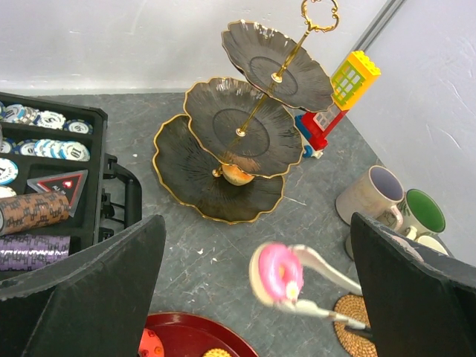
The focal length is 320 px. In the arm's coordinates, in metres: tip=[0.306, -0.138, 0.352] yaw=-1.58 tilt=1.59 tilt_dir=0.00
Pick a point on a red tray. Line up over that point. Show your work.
Red tray: at (190, 334)
Where the gripper would land: below the image
Offset right in the image ≈ 0.052 m
Offset up in the image ≈ 0.035 m
Image right, in the arm's axes = (cos(yaw), sin(yaw)) = (cos(-1.58), sin(-1.58)) = (-0.009, -1.000)
Image up, in the arm's axes = (-sin(yaw), cos(yaw)) = (1.000, -0.009)
Move = offset right × image right + offset up × image up = 0.052 × (-0.009, -1.000) + 0.035 × (1.000, -0.009) = (0.035, -0.052) m
Goal = tip + move = (0.306, -0.138) + (0.035, -0.052) = (0.341, -0.190) m
Distance to move = √(0.035² + (-0.052)²) = 0.063 m
Lined up before moving (within 0.02 m)? 0.063 ≥ 0.02, so no
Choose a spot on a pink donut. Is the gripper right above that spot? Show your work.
Pink donut: at (280, 265)
Where the gripper would land: below the image
Offset right in the image ≈ 0.101 m
Offset up in the image ≈ 0.070 m
Image right, in the arm's axes = (cos(yaw), sin(yaw)) = (cos(-1.58), sin(-1.58)) = (-0.009, -1.000)
Image up, in the arm's axes = (-sin(yaw), cos(yaw)) = (1.000, -0.009)
Move = offset right × image right + offset up × image up = 0.101 × (-0.009, -1.000) + 0.070 × (1.000, -0.009) = (0.069, -0.102) m
Goal = tip + move = (0.306, -0.138) + (0.069, -0.102) = (0.375, -0.240) m
Distance to move = √(0.069² + (-0.102)²) = 0.123 m
Lined up (within 0.02 m)? 0.123 ≥ 0.02, so no
